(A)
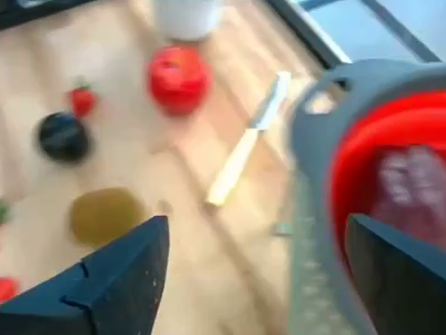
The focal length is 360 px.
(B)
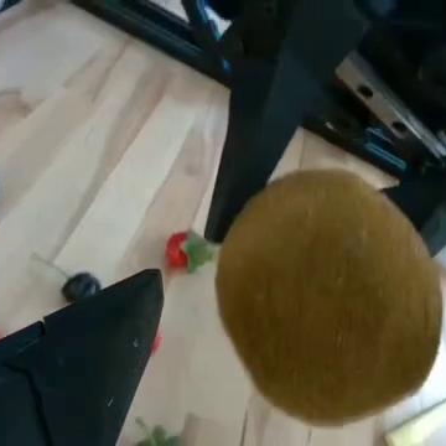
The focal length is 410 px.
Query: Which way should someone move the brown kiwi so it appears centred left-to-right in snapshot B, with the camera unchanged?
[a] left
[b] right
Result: [a] left
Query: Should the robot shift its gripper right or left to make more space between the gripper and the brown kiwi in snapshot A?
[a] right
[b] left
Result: [a] right
